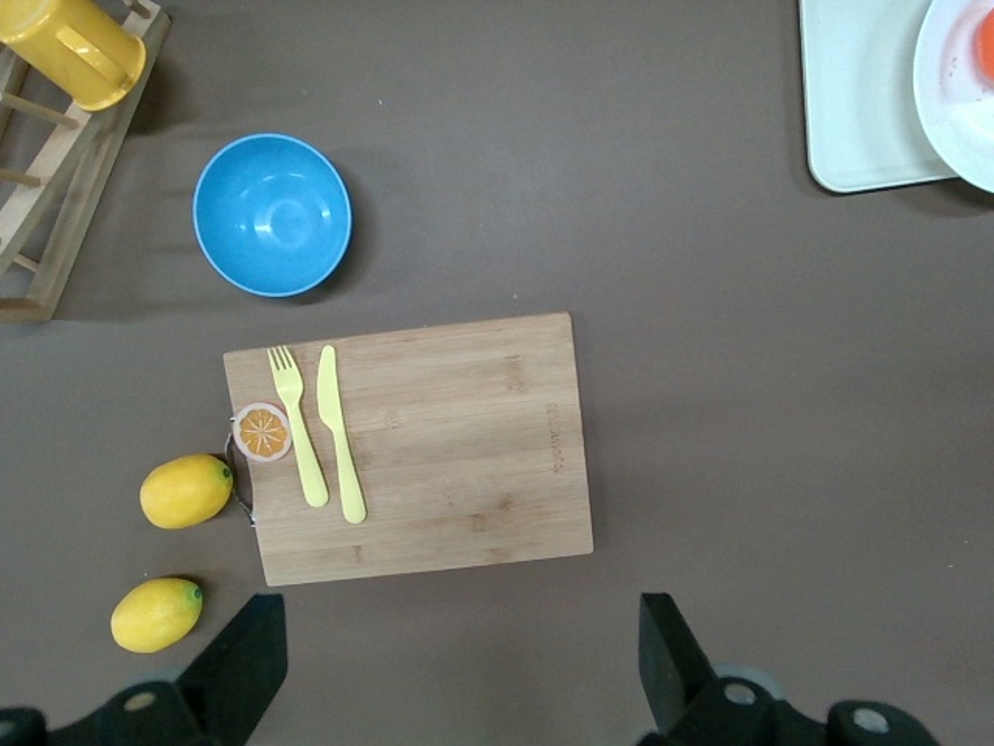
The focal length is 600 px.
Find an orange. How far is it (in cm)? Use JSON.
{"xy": [260, 428], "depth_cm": 57.4}
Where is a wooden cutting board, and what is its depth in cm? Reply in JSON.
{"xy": [463, 423], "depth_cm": 57.8}
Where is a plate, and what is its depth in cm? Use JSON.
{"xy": [954, 94], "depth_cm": 53.7}
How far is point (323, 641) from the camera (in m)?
0.62
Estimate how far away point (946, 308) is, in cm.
56.7
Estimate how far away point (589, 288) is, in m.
0.57
